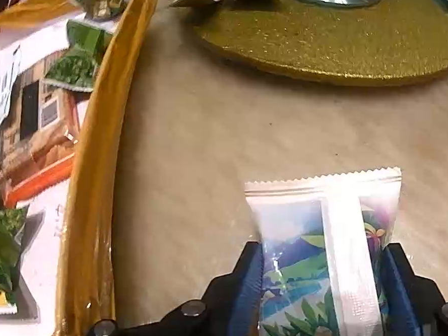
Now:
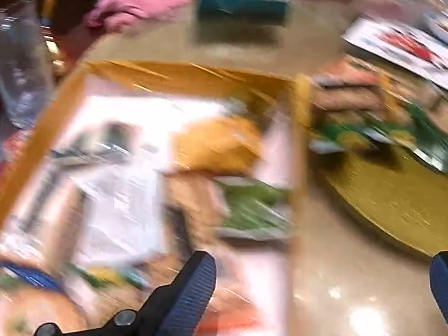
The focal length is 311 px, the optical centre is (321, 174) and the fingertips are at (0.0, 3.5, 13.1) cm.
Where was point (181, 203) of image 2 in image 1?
[36, 80]
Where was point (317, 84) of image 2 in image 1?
out of view
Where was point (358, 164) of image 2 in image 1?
[229, 14]
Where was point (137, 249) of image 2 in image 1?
out of view
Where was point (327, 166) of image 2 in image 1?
[197, 23]
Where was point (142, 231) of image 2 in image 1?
[0, 111]
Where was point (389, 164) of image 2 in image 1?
[268, 9]
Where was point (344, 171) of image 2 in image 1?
[214, 21]
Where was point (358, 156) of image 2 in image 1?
[230, 8]
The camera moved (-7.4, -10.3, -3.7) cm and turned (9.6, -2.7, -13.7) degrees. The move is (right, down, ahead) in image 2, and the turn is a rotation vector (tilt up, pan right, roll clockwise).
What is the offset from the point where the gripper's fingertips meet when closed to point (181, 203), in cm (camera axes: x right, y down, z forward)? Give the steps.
In image 1: (36, 80)
Lens distortion: too large to triangulate
Estimated depth ~ 19.2 cm
Right of the camera ~ -9.4 cm
Down from the camera ~ 2.0 cm
From the fingertips = (right, down, depth) - fingertips = (-9.4, 2.0, 19.2) - (0.0, 3.5, 13.1) = (-9.4, -1.5, 6.1) cm
Would closing now pinch that exact spot? no
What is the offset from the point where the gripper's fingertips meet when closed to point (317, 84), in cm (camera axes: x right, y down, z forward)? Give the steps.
In image 1: out of view, so can't triangulate
Estimated depth ~ 31.6 cm
Right of the camera ~ -0.5 cm
Down from the camera ~ -9.3 cm
From the fingertips = (right, down, depth) - fingertips = (-0.5, -9.3, 31.6) - (0.0, 3.5, 13.1) = (-0.5, -12.8, 18.5) cm
Would closing now pinch that exact spot? no
